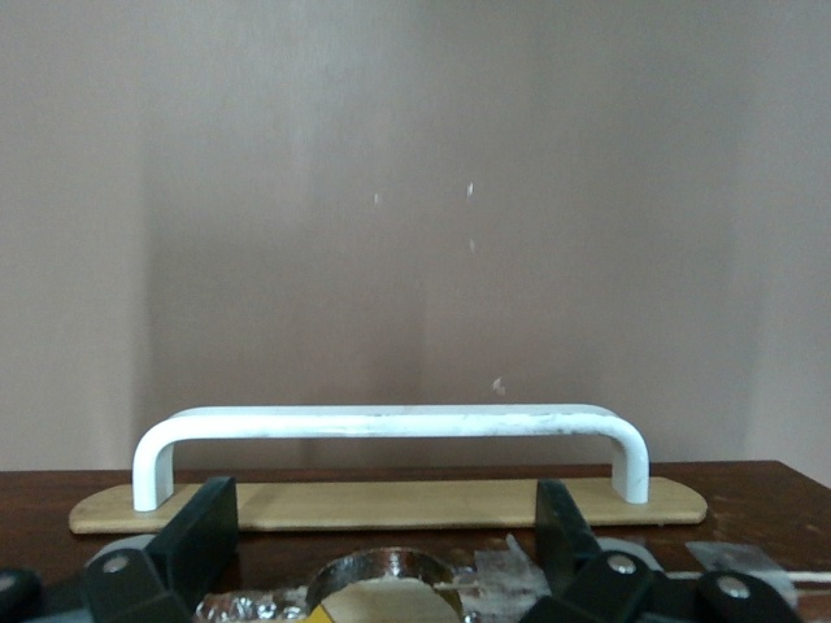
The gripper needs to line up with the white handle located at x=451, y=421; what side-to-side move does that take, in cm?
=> 2.2 to the right
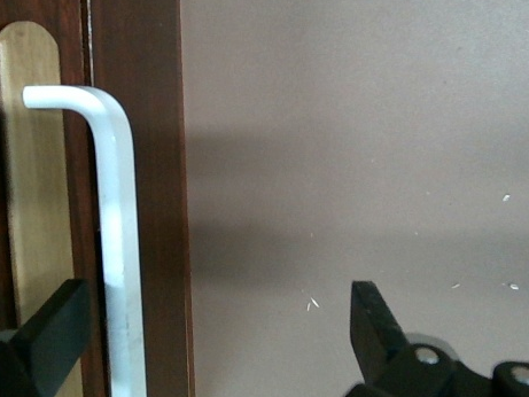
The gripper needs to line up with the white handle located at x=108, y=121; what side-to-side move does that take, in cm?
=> 3.3 to the left
